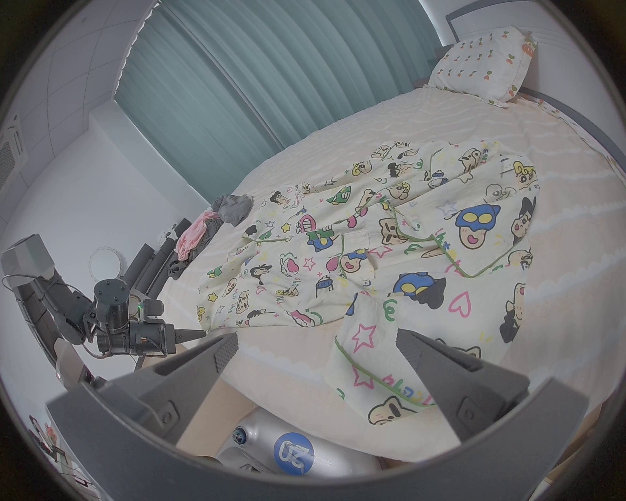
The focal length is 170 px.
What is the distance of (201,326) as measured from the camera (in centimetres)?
30.6

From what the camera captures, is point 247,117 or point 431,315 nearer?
point 431,315

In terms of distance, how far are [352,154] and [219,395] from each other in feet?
2.069

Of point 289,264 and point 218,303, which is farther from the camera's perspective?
point 218,303

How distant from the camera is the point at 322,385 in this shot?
0.142 metres

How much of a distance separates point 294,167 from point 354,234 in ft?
1.994

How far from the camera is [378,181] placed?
268 mm

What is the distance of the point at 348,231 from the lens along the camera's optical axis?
0.237 meters

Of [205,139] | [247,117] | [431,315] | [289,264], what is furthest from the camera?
[205,139]

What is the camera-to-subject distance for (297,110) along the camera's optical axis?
1219mm

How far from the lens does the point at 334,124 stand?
974 millimetres

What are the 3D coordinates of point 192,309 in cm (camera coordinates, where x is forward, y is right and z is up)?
(40.7, -34.7, -16.9)

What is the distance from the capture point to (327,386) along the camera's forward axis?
13.9cm

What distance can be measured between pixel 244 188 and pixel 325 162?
0.808 metres

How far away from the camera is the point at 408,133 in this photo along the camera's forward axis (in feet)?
1.166

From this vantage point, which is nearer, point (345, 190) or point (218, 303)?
point (345, 190)

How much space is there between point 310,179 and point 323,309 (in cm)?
39.7

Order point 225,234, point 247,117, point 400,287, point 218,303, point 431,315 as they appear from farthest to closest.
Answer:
1. point 247,117
2. point 225,234
3. point 218,303
4. point 400,287
5. point 431,315

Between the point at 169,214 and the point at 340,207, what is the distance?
280.1cm

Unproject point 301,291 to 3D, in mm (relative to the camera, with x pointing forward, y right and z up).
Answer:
(208, -14, -51)

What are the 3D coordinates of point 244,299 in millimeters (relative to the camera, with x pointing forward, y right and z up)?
(294, -127, -91)

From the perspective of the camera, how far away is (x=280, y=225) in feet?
1.176

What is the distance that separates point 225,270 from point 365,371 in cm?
34.3
